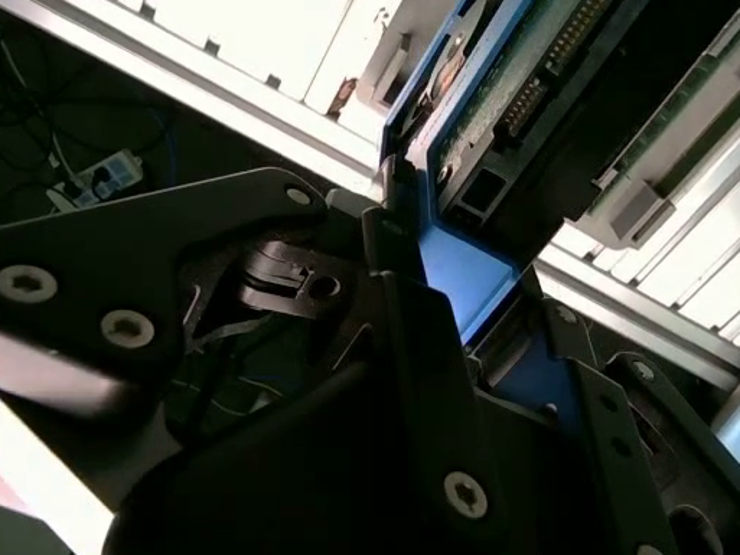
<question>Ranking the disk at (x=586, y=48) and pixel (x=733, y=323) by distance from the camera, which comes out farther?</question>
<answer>pixel (x=733, y=323)</answer>
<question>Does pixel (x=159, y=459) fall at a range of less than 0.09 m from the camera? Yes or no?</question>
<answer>yes</answer>
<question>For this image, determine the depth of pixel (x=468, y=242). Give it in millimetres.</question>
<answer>127 mm</answer>
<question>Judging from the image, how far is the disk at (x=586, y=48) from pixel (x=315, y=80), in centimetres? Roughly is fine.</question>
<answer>25 cm</answer>
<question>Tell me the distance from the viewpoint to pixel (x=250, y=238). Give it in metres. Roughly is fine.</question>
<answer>0.10 m</answer>
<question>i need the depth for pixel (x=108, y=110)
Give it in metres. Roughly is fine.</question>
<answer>1.23 m</answer>
